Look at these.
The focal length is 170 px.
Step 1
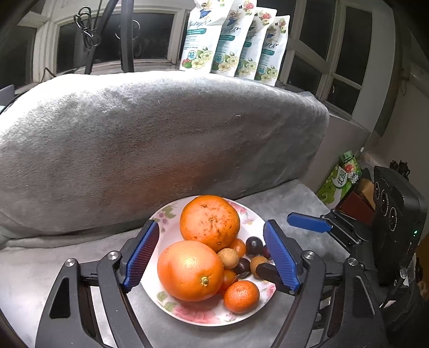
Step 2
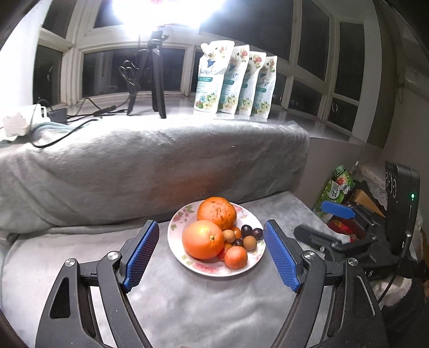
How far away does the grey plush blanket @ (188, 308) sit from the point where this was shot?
approximately 0.184 meters
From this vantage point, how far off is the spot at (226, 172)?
approximately 0.333 meters
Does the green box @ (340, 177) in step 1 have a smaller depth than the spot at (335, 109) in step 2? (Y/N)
Y
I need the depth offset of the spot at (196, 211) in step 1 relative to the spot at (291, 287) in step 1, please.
approximately 0.121 meters
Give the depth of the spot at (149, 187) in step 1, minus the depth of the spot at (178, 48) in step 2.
-0.573 meters
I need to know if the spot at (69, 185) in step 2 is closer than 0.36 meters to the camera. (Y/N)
Y
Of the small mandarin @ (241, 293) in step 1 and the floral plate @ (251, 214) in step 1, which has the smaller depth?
the small mandarin
